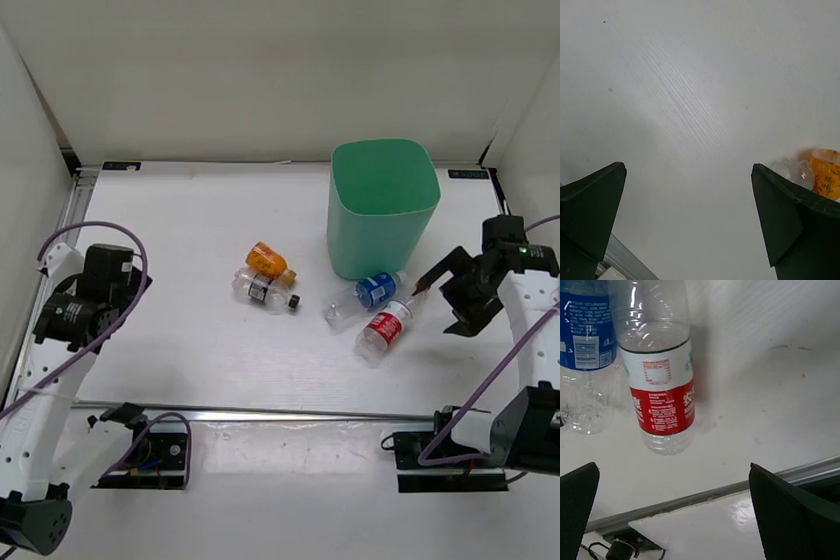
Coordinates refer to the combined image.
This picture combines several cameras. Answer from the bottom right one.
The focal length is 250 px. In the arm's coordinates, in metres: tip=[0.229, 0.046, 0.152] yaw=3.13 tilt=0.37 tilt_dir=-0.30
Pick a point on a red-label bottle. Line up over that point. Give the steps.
Red-label bottle: pixel (661, 376)
Spot straight below the gripper: (729, 358)
Error right in the image ≈ -0.045 m
Error up in the image ≈ 0.003 m
Image right, in the arm's axes = (cos(yaw), sin(yaw)) = (cos(3.13), sin(3.13)) = (-1.000, 0.012)
Image up, in the arm's axes = (-sin(yaw), cos(yaw)) = (-0.012, -1.000)
Move = error right * image right + error up * image up = -0.045 * (-1.000, 0.012) + 0.003 * (-0.012, -1.000) = (0.045, -0.004) m
New position = tip + move = (0.229, 0.046) + (0.045, -0.004) = (0.274, 0.042) m
Length of the move = sqrt(0.045^2 + (-0.004)^2) = 0.045 m
Lined up already (within 0.02 m)? 0.045 >= 0.02, so no
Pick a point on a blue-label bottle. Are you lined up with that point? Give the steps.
Blue-label bottle: pixel (580, 343)
Spot straight below the gripper: (729, 358)
Error right in the image ≈ -0.121 m
Error up in the image ≈ 0.020 m
Image right, in the arm's axes = (cos(yaw), sin(yaw)) = (cos(3.13), sin(3.13)) = (-1.000, 0.012)
Image up, in the arm's axes = (-sin(yaw), cos(yaw)) = (-0.012, -1.000)
Move = error right * image right + error up * image up = -0.121 * (-1.000, 0.012) + 0.020 * (-0.012, -1.000) = (0.121, -0.021) m
New position = tip + move = (0.229, 0.046) + (0.121, -0.021) = (0.350, 0.025) m
Length of the move = sqrt(0.121^2 + (-0.021)^2) = 0.123 m
Lined up (within 0.02 m)? 0.123 >= 0.02, so no
